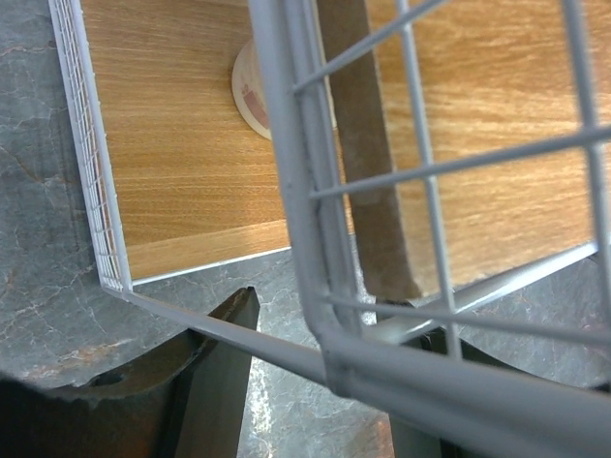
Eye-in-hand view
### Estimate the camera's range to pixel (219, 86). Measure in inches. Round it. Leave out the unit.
11

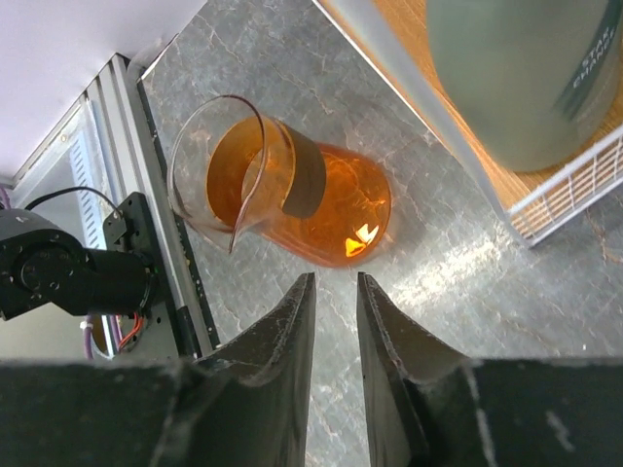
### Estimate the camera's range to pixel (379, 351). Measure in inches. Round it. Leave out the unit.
3

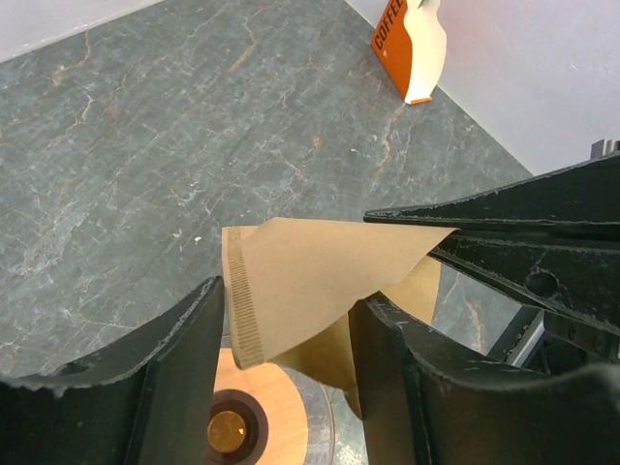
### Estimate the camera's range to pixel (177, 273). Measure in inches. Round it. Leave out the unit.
19

